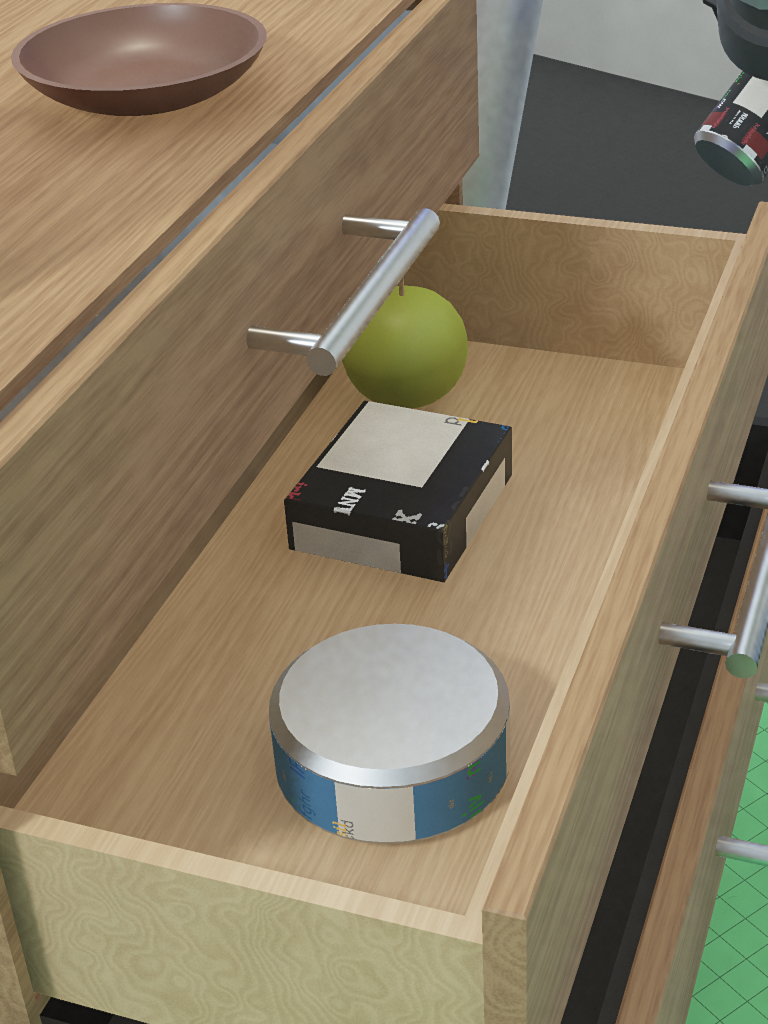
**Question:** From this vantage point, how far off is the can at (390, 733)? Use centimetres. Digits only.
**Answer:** 56.2

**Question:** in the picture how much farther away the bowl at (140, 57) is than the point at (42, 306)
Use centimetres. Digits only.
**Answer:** 15.9

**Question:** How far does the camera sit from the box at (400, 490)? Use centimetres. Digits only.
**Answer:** 69.6

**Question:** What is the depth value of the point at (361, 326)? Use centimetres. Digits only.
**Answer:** 57.3

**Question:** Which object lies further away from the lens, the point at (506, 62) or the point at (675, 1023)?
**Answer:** point at (506, 62)

